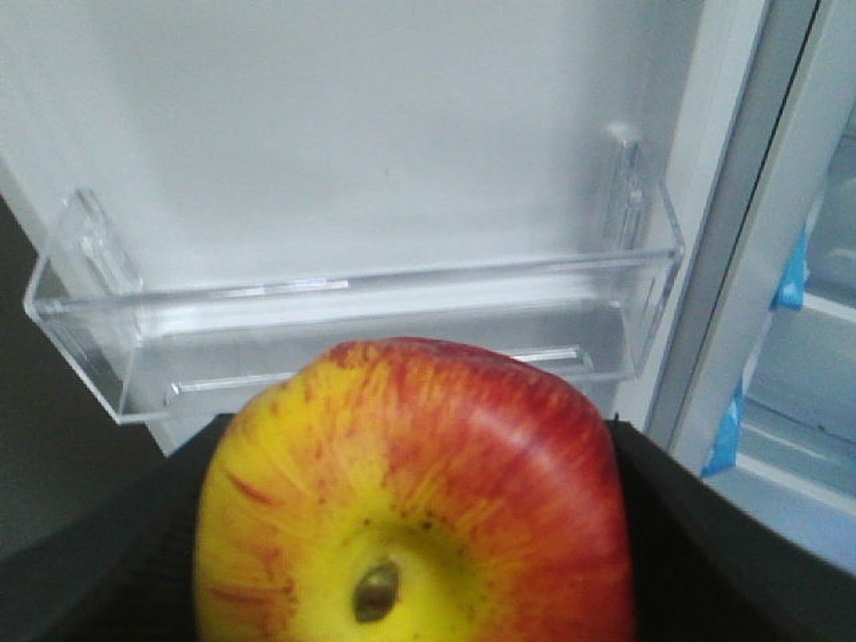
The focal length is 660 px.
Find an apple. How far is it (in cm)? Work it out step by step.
Location: (413, 495)
Endpoints: (202, 490), (619, 490)
Apparent size = 619 - 202 = 417 px
Physical size ≈ 5.9 cm
Distance = focal length * physical size / apparent size = 660 * 5.9 / 417 = 9.3 cm
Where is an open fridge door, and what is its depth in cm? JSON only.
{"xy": [400, 135], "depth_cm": 29.2}
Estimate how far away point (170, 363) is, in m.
0.36
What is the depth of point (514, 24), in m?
0.26
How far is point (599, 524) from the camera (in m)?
0.09
